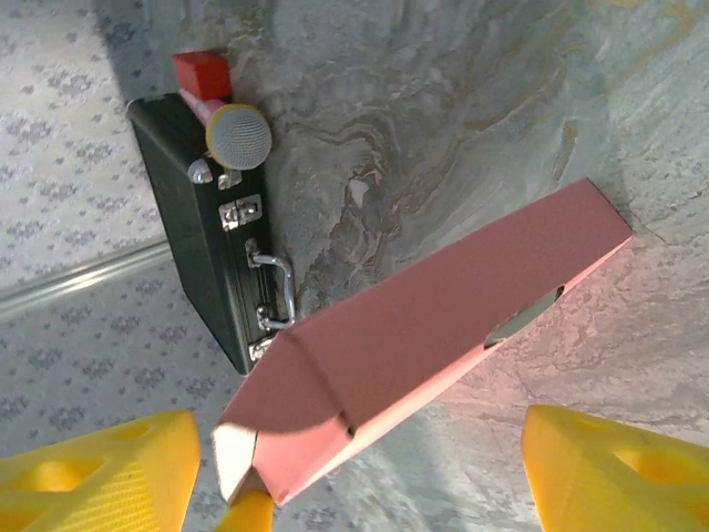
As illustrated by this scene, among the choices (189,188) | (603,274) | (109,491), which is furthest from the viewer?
(189,188)

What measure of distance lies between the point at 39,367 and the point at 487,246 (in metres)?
0.83

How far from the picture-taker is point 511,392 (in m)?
0.24

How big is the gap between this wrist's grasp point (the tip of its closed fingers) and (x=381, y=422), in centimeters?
2.0

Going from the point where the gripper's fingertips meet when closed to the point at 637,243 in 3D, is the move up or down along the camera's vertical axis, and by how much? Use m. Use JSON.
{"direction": "up", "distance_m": 0.044}

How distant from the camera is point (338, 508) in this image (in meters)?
0.67

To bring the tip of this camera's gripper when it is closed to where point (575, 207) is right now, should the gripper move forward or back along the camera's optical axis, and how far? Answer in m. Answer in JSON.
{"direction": "forward", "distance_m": 0.059}

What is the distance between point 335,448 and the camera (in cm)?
10.7

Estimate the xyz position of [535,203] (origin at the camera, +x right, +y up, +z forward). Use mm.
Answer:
(61, 22, 148)

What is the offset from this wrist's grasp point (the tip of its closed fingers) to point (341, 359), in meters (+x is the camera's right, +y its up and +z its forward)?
(-0.004, 0.014, 0.008)

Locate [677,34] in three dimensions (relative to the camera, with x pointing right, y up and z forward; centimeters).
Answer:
(9.4, 6.8, 12.5)

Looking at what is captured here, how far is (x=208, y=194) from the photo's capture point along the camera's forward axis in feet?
1.23

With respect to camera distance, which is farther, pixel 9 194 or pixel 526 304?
pixel 9 194

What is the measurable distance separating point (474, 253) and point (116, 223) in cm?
80.5

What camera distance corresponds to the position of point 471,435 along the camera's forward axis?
0.965 ft

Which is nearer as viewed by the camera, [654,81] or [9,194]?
[654,81]

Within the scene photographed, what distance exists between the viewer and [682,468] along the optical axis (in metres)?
0.07

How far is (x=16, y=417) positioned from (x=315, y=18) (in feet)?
2.48

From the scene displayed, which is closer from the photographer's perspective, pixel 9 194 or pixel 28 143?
pixel 28 143

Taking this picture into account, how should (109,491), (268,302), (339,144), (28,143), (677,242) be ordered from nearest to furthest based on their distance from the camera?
1. (109,491)
2. (677,242)
3. (339,144)
4. (268,302)
5. (28,143)

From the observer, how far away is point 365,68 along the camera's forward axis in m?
0.24

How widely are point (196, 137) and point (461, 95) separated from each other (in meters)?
0.28

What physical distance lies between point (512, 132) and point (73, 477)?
0.18 m

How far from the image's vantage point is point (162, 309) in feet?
2.67

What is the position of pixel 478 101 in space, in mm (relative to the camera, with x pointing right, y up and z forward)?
(53, 72, 189)

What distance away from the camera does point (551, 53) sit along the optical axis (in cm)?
15.6

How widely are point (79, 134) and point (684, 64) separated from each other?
70.5 centimetres
